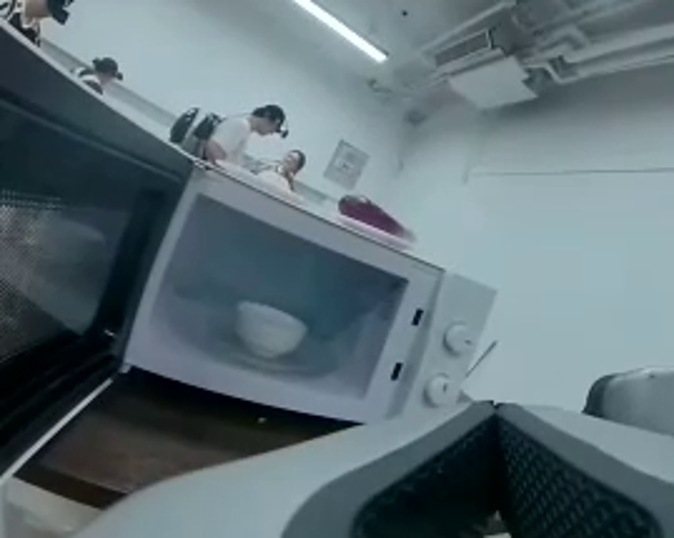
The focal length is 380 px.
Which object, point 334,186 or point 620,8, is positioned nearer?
point 620,8

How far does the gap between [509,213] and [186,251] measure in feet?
9.167

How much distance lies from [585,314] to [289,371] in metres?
2.023

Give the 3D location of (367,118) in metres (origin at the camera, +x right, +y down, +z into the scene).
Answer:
(0.301, -1.918, 4.743)

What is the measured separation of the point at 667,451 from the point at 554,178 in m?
2.908

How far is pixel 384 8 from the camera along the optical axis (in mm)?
3445

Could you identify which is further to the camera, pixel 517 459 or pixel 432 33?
pixel 432 33

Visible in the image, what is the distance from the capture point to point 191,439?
15.45 inches

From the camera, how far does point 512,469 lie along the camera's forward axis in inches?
3.54

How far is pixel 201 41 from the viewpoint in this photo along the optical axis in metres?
3.917

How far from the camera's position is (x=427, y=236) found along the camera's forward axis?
370.1cm

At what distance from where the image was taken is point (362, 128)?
473.9 centimetres

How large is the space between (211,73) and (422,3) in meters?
2.365

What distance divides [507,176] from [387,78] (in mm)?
2326

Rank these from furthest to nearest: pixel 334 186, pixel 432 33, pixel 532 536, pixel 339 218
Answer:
pixel 334 186 → pixel 432 33 → pixel 339 218 → pixel 532 536

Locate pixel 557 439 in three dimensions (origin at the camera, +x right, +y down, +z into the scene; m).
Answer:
(0.047, 0.042, 0.075)

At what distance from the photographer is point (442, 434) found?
0.090m

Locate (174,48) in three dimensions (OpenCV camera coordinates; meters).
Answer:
(-1.888, -2.207, 3.854)

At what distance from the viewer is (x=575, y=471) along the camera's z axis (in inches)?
2.48

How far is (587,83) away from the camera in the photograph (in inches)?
95.01

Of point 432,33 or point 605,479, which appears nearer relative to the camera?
point 605,479

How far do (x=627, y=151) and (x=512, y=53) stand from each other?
4.160 feet

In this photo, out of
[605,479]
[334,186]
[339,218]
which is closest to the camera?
[605,479]
